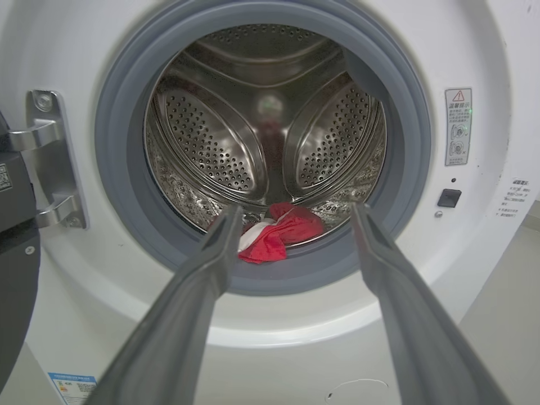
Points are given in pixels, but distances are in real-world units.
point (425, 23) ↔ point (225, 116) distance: 18.7 inches
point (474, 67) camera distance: 9.0 inches
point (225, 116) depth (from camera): 24.7 inches
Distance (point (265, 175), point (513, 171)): 20.5 inches
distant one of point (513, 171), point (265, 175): Point (265, 175)
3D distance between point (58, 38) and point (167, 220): 8.5 inches
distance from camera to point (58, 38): 9.2 inches
